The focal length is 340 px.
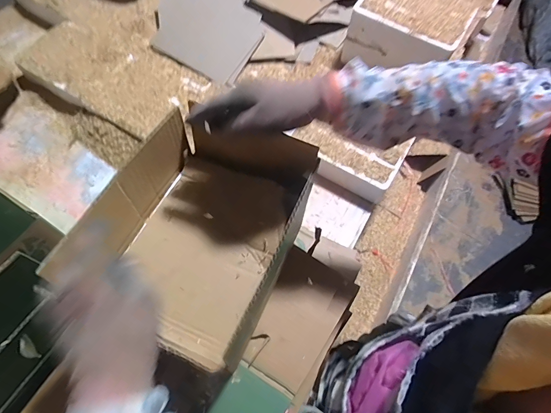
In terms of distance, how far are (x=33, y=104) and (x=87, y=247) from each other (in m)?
0.82

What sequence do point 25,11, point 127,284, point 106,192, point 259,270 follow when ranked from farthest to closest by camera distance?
point 25,11 > point 259,270 > point 106,192 > point 127,284

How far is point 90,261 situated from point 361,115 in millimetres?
281

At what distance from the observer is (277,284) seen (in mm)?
502

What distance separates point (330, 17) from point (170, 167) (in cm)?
68.0

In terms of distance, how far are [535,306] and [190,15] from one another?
1.01 m

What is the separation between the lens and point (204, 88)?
82.4 cm

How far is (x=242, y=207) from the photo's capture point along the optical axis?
1.502 ft

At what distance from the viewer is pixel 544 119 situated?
0.28 meters

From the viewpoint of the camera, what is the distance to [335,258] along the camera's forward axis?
588 mm

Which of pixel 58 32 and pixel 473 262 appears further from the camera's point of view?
pixel 473 262

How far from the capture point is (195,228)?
0.45 meters

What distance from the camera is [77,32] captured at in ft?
2.94

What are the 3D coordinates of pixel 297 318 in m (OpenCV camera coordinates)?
(0.032, 0.163, 0.488)

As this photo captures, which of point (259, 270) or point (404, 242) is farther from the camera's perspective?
point (404, 242)

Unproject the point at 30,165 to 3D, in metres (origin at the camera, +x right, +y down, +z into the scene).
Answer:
(-0.575, -0.095, 0.789)

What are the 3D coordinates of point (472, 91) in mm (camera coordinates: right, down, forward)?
(192, -112, 327)

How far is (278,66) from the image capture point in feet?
2.88

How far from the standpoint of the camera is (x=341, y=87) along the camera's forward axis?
332mm

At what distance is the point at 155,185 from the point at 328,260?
312mm

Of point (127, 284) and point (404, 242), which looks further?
point (404, 242)

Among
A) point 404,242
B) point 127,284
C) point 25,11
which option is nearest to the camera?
point 127,284

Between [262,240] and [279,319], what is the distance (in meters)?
0.13
